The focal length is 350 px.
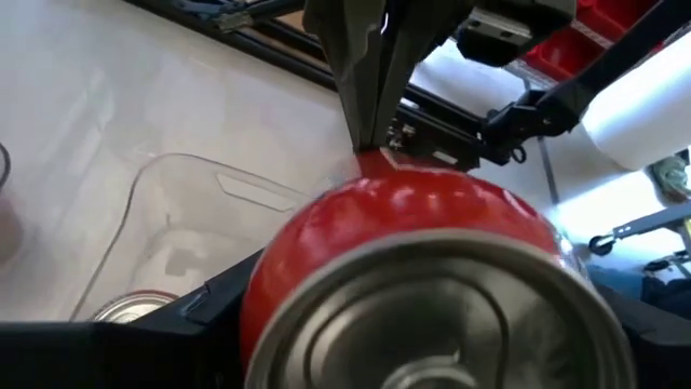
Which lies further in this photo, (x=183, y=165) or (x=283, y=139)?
(x=283, y=139)

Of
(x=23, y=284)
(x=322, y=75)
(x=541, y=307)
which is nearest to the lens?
(x=541, y=307)

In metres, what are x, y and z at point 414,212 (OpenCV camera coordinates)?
(0.014, 0.003, 0.074)

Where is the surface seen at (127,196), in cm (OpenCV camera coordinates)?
(-22.1, -0.2, 34.6)

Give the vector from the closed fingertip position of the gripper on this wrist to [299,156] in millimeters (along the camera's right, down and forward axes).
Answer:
(-74, -74, 348)

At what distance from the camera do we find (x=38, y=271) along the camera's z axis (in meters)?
0.288

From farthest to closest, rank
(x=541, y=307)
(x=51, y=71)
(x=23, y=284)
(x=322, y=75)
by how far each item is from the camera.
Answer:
(x=322, y=75) → (x=51, y=71) → (x=23, y=284) → (x=541, y=307)

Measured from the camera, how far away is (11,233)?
293mm

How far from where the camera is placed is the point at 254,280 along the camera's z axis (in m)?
0.074

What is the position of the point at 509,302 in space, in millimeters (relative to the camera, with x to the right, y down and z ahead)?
(32, 21, 69)

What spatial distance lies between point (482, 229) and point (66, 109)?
1.468 feet

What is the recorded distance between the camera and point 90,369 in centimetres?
3.6

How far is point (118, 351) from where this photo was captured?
0.039 meters

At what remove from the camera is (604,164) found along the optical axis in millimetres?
781

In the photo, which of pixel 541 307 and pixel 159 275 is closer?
pixel 541 307

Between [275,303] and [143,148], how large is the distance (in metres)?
0.379

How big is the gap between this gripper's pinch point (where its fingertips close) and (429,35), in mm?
100

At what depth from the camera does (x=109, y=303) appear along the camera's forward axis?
11.70 inches

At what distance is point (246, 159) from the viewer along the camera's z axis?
424mm

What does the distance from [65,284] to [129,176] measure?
0.116 meters

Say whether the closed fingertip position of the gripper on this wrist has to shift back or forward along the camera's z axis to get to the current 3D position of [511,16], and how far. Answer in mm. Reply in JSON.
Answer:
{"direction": "forward", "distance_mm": 61}

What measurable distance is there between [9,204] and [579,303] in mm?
414

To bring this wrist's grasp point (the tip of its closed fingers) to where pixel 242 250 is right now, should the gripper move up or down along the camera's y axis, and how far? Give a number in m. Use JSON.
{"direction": "down", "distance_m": 0.035}

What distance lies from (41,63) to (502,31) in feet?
1.519

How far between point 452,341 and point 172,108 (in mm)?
437

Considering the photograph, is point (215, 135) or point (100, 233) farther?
point (215, 135)

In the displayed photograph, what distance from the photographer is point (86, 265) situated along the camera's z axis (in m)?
0.304
